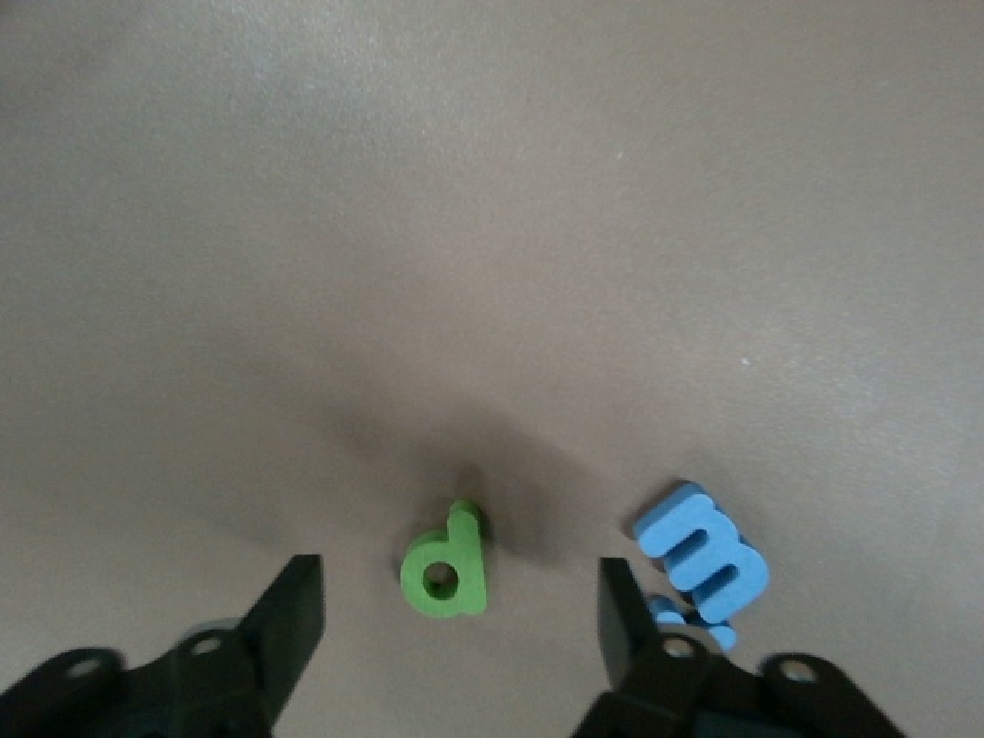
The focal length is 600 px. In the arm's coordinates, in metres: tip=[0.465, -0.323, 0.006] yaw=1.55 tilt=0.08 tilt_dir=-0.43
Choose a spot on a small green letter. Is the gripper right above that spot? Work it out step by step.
Small green letter: pixel (455, 549)
Spot straight below the gripper: (460, 592)
Offset right in the picture ~ -0.001 m
Offset up in the picture ~ 0.012 m
Picture right, in the arm's axes = (cos(yaw), sin(yaw)) = (cos(1.55), sin(1.55)) = (0.021, 1.000)
Picture up, in the arm's axes = (-sin(yaw), cos(yaw)) = (-1.000, 0.021)
Move = offset right * picture right + offset up * picture up = -0.001 * (0.021, 1.000) + 0.012 * (-1.000, 0.021) = (-0.012, -0.001) m
New position = tip + move = (0.465, -0.323) + (-0.012, -0.001) = (0.453, -0.324) m
Length of the move = sqrt((-0.012)**2 + (-0.001)**2) = 0.012 m
Lined up (within 0.02 m)? 0.012 < 0.02, so yes
